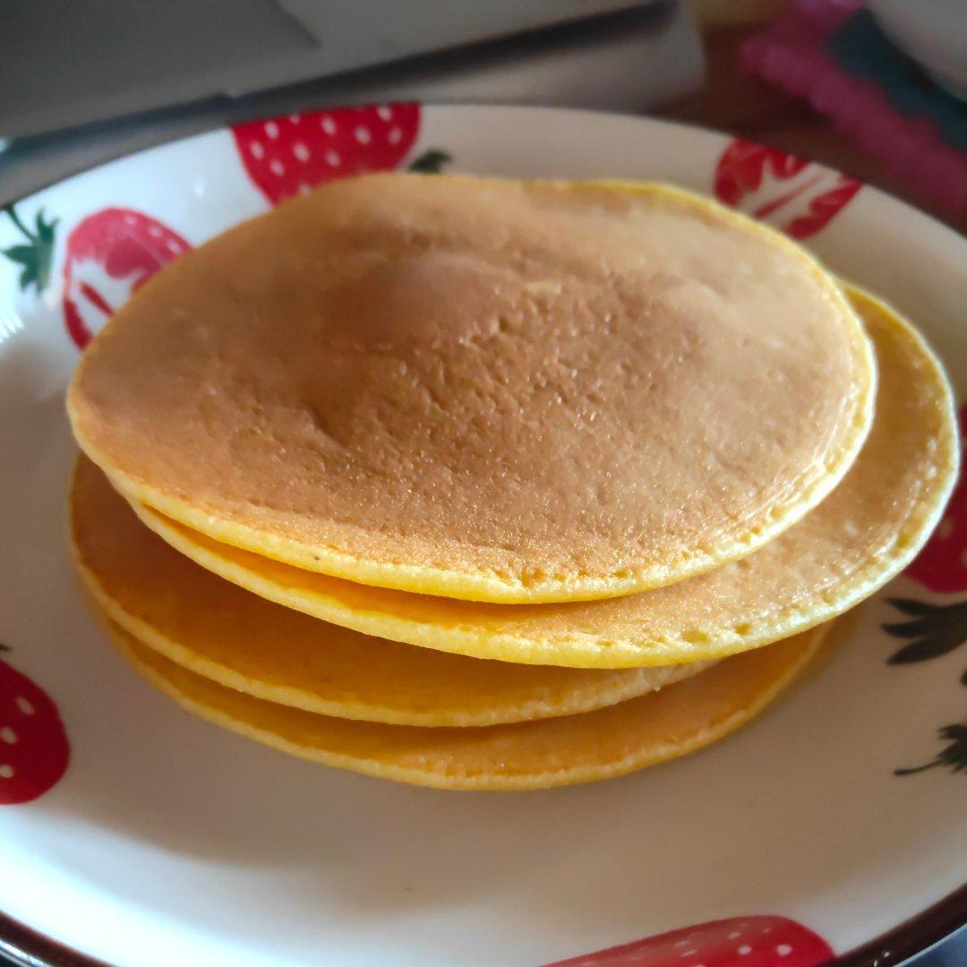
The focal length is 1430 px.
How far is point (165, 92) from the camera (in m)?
0.320
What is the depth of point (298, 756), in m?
0.211
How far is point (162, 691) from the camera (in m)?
0.219
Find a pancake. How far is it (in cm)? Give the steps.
Position in the image: (704, 603)
Endpoints: (200, 562), (954, 481)
Apparent size = √((954 − 200)² + (562 − 481)²) = 758 px
True size ≈ 10.9 cm
Distance from the camera = focal length × true size / apparent size = 1430 × 10.9 / 758 = 20.6 cm
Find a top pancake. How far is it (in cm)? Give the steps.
Position in the image: (486, 384)
Endpoints: (74, 389), (869, 384)
Apparent size = √((869 − 74)² + (389 − 384)²) = 795 px
True size ≈ 12.2 cm
Distance from the camera = focal length × true size / apparent size = 1430 × 12.2 / 795 = 21.9 cm
